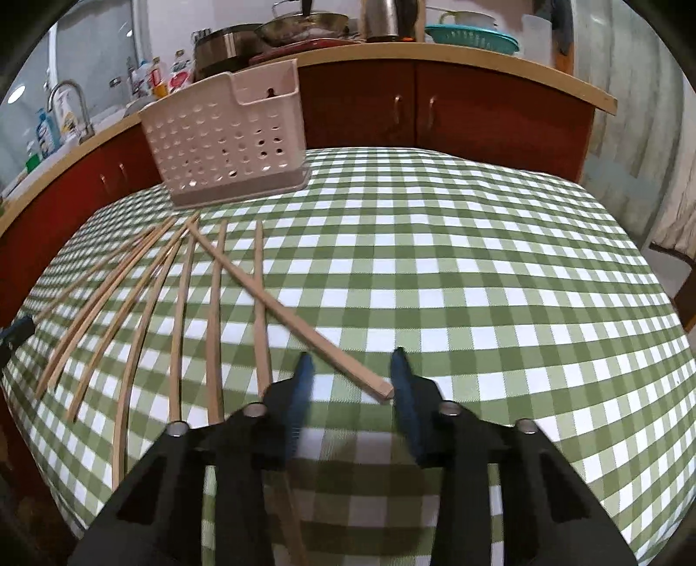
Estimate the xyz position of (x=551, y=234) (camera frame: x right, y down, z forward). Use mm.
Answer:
(193, -57, 198)

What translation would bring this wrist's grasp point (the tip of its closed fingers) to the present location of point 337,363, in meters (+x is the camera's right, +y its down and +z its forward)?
(-0.007, -0.002, 0.001)

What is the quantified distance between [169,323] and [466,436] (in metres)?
0.187

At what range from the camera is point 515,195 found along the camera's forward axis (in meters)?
0.250

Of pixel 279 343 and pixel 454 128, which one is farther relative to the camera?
pixel 454 128

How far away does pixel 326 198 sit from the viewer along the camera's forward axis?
0.252 metres

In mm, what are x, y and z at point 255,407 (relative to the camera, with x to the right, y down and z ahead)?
(-31, 37, 78)

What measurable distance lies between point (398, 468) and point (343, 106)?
654 millimetres

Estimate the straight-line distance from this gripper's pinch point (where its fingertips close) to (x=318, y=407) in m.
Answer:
0.026

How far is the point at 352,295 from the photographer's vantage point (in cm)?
16.3

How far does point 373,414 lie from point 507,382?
0.232ft

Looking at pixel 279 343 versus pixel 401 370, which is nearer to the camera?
pixel 401 370

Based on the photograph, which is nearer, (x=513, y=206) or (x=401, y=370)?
(x=401, y=370)

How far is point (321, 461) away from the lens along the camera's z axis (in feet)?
0.317

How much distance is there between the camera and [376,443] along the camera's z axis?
0.333ft

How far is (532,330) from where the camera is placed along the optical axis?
0.133 metres

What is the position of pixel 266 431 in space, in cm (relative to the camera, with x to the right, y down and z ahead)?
(-2.6, 4.2, 7.1)

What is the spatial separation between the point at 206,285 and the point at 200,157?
0.159 metres

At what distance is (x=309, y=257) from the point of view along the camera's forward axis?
0.191 meters

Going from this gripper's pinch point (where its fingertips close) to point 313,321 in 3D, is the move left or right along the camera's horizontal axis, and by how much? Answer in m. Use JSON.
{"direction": "left", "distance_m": 0.022}

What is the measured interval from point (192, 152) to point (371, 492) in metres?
0.325

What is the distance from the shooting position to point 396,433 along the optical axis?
10.4cm

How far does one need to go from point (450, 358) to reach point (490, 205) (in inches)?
7.14

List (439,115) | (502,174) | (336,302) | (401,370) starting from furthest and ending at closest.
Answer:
(439,115) → (502,174) → (336,302) → (401,370)

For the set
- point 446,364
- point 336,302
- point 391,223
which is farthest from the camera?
point 391,223

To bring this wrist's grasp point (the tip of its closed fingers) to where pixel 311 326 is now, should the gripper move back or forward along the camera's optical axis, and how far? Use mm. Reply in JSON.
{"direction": "forward", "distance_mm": 20}

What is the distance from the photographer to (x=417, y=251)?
0.612 feet
